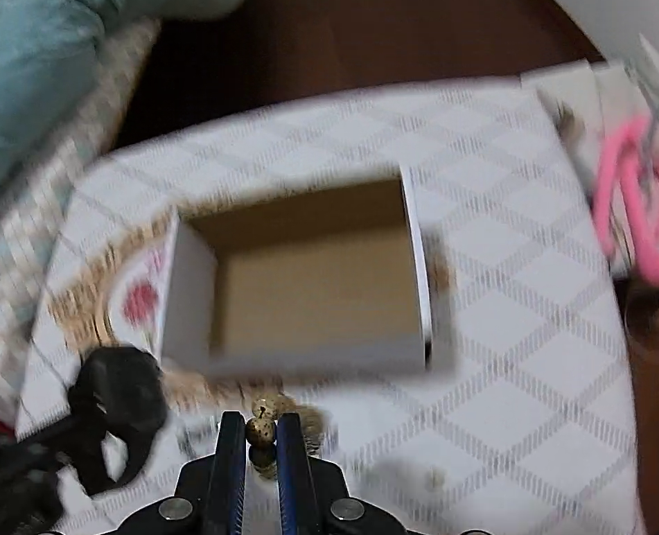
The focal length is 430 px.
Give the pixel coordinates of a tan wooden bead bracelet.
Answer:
(264, 433)

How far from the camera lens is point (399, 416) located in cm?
28.5

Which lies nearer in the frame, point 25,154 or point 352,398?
point 352,398

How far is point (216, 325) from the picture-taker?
34.7 centimetres

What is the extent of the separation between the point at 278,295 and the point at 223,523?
28.1 cm

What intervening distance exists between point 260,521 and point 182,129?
1.166 m

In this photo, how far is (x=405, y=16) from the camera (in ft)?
3.997

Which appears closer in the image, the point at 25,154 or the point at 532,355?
the point at 532,355

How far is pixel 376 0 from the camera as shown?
129.7cm

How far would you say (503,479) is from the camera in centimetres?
24.9

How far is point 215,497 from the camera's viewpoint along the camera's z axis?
2.95 inches

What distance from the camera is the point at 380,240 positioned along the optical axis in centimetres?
34.6

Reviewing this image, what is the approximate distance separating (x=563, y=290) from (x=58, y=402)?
0.470 meters

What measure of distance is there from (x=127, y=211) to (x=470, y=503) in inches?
17.26

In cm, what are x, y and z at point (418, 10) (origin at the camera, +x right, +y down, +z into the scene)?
(32.7, -85.3, 122.0)

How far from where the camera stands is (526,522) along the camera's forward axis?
23.1 cm

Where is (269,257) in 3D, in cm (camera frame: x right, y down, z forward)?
(-5.1, -0.9, 36.4)

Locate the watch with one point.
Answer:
[120,393]

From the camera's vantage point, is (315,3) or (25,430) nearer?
(25,430)
